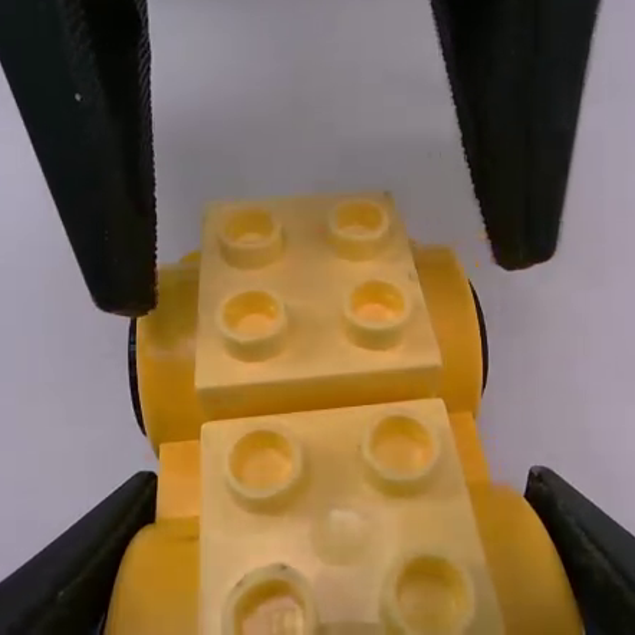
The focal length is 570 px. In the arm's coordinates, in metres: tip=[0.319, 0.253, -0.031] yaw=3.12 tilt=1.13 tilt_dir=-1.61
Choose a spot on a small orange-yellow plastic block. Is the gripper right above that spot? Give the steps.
Small orange-yellow plastic block: pixel (339, 527)
Going straight down, the gripper lands at: (343, 503)
Offset right in the image ≈ -0.002 m
Offset up in the image ≈ -0.013 m
Image right, in the arm's axes = (cos(yaw), sin(yaw)) = (cos(3.12), sin(3.12)) = (-1.000, 0.022)
Image up, in the arm's axes = (-sin(yaw), cos(yaw)) = (-0.022, -1.000)
Move = offset right × image right + offset up × image up = -0.002 × (-1.000, 0.022) + (-0.013) × (-0.022, -1.000) = (0.002, 0.013) m
New position = tip + move = (0.319, 0.253) + (0.002, 0.013) = (0.321, 0.266) m
Distance to move = √(0.002² + 0.013²) = 0.013 m
Lined up (within 0.02 m)? 0.013 < 0.02, so yes
